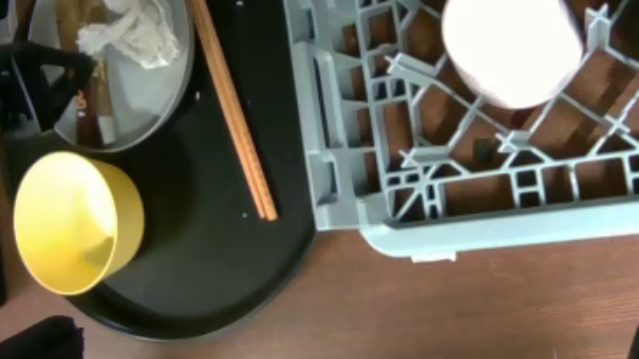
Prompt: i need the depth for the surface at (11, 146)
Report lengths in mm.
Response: approx. 572 millimetres

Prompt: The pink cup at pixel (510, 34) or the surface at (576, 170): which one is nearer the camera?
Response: the pink cup at pixel (510, 34)

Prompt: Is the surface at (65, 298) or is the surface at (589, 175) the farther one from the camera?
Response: the surface at (65, 298)

